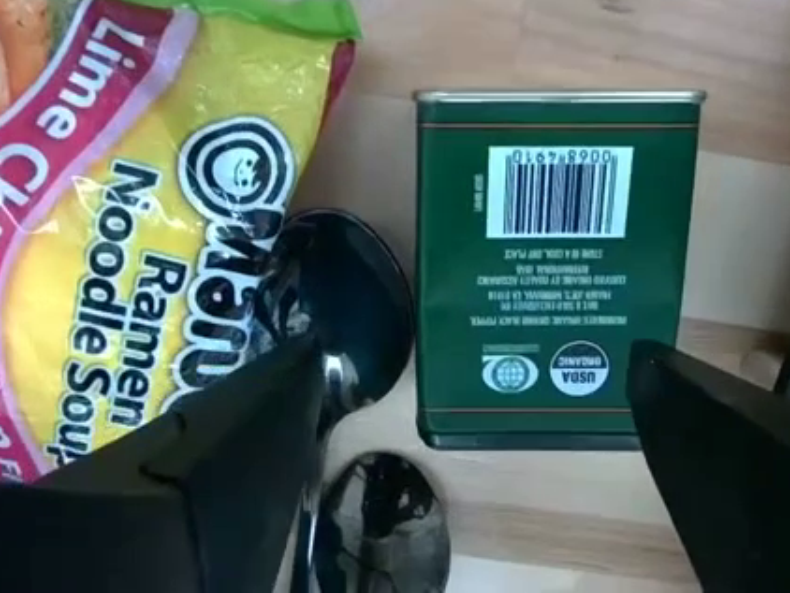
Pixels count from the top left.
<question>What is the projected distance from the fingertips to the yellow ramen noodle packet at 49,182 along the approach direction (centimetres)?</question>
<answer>about 1.9 centimetres</answer>
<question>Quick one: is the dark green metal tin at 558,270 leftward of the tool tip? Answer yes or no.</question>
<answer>no</answer>
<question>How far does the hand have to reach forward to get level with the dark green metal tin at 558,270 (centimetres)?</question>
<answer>about 2.4 centimetres</answer>
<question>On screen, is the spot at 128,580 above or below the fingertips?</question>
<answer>below</answer>
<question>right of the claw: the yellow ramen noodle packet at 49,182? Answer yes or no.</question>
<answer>no</answer>
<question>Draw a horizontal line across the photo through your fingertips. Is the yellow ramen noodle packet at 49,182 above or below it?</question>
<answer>above</answer>
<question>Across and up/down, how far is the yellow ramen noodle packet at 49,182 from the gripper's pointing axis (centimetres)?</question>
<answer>8.3 centimetres left and 2.8 centimetres up</answer>
